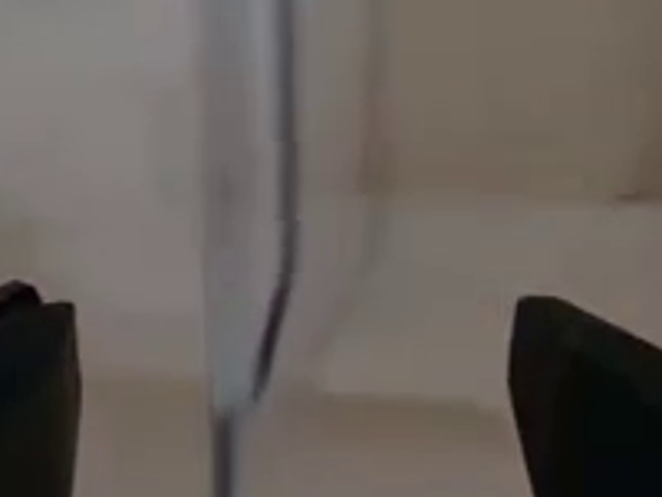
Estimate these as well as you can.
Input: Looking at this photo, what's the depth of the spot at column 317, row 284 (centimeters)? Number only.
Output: 25
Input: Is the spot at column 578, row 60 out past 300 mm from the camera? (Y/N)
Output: N
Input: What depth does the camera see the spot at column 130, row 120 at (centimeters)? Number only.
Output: 25
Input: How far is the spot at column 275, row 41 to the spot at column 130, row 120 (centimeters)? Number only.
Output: 4
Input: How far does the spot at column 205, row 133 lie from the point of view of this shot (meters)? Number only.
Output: 0.25
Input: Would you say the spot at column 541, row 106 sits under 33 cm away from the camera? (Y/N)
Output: Y
